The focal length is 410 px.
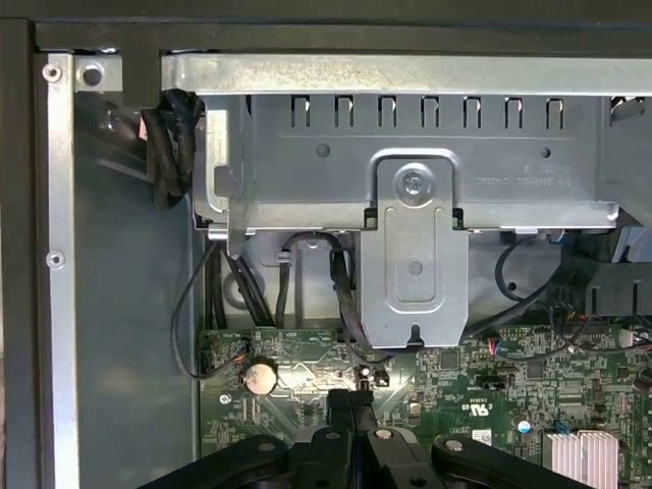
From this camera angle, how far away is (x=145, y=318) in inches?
7.15

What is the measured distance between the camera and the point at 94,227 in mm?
138

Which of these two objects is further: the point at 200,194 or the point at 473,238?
the point at 473,238

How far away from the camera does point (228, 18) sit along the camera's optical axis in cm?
10.6

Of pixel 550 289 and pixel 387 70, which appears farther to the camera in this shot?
pixel 550 289

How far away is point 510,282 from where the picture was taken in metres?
0.278

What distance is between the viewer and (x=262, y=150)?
0.175 meters

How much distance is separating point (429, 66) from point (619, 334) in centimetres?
25.4

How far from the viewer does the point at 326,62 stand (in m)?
0.109

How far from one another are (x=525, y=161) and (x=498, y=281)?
0.095m

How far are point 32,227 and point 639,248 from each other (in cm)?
23.9

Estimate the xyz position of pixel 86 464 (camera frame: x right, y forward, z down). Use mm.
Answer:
(-73, 122, 66)

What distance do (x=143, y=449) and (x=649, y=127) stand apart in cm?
24.6

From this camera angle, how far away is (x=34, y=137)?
0.106 m

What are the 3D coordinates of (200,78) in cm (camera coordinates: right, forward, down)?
(-3.3, 10.8, -4.6)

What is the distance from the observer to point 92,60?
10.9 centimetres

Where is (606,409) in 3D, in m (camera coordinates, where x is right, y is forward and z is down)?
(0.190, 0.268, 0.107)

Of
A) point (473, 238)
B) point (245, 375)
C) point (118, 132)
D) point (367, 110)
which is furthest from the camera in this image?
point (473, 238)

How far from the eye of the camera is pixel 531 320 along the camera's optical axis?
0.275 meters

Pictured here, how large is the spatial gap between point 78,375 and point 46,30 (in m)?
0.093

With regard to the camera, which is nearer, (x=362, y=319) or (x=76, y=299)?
(x=76, y=299)

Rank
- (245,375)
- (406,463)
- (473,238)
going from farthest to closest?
1. (473,238)
2. (245,375)
3. (406,463)

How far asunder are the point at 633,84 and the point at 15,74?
0.550 feet
